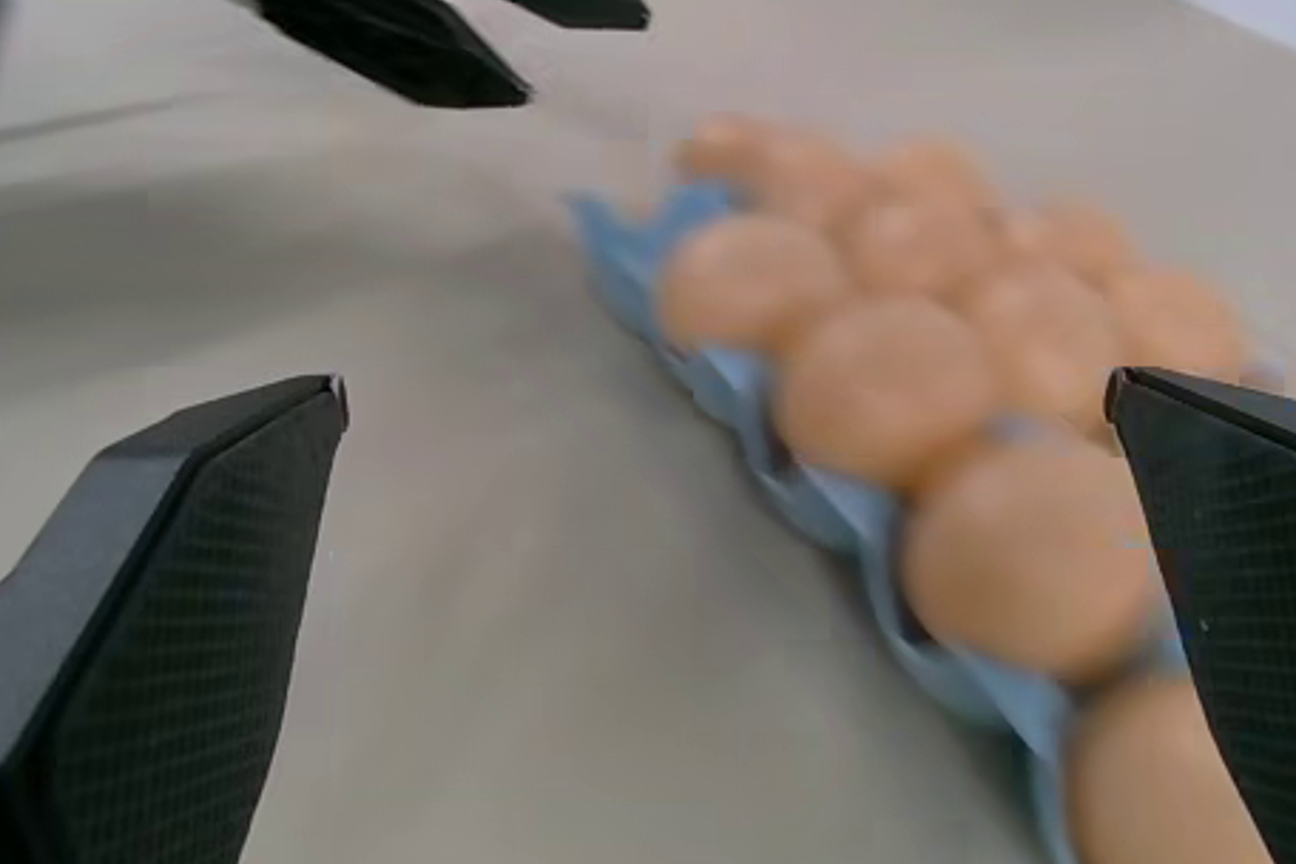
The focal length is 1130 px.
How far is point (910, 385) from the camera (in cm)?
22.1
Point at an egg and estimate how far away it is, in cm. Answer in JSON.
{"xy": [1024, 564], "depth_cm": 18.7}
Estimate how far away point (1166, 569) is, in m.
0.095
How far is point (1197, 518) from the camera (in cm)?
8.9
